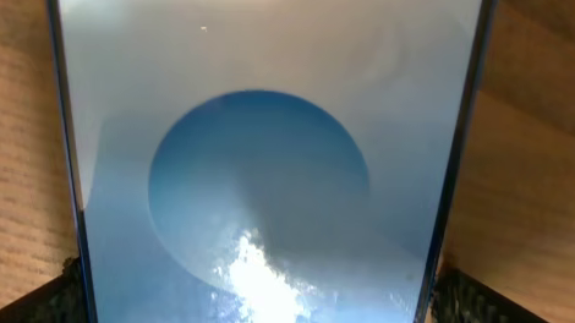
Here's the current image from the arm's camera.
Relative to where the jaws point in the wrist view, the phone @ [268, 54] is 5.8 cm up.
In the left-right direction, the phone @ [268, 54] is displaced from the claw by 0.1 cm right.
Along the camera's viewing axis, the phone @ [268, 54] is 6.8 cm out.
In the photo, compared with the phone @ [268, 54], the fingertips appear lower.
